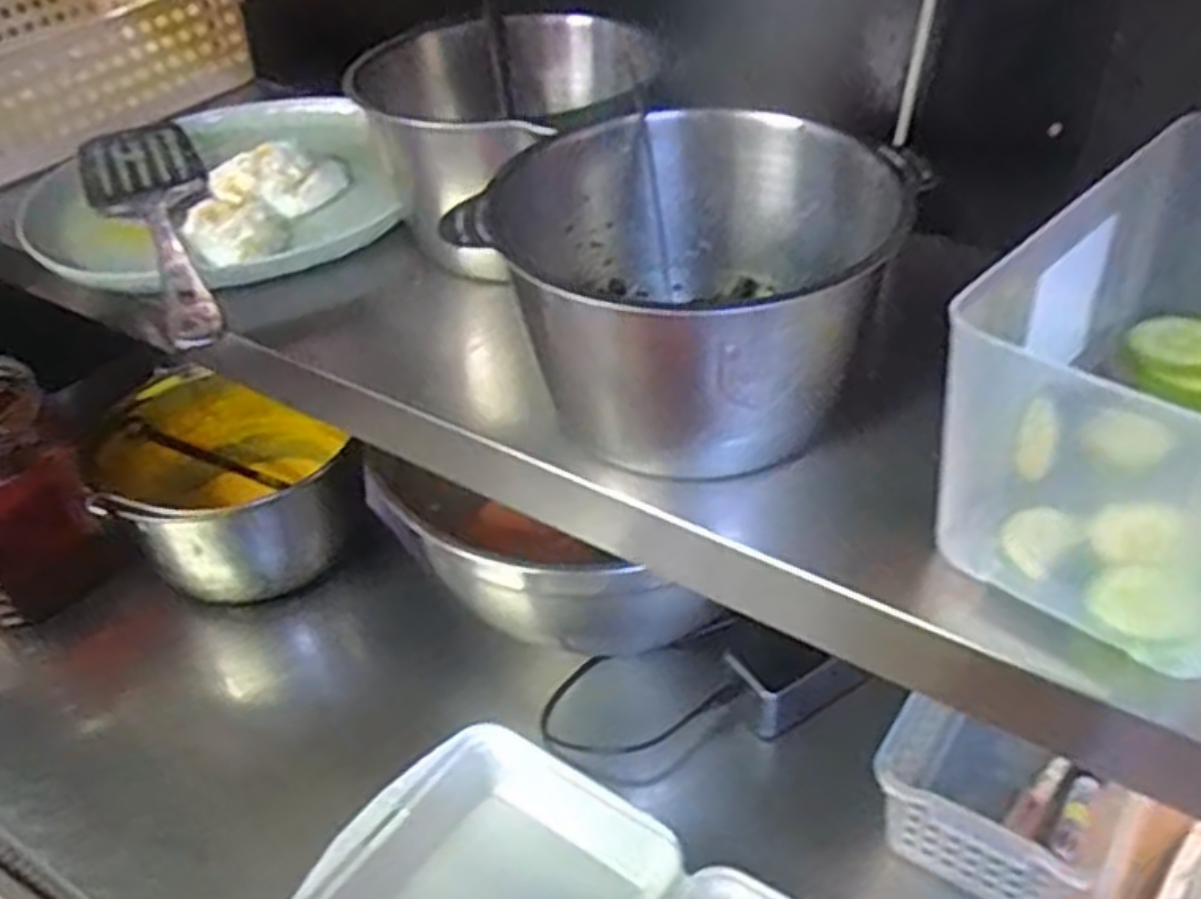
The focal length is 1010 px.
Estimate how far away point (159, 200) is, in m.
0.619
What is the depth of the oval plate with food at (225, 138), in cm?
67.3
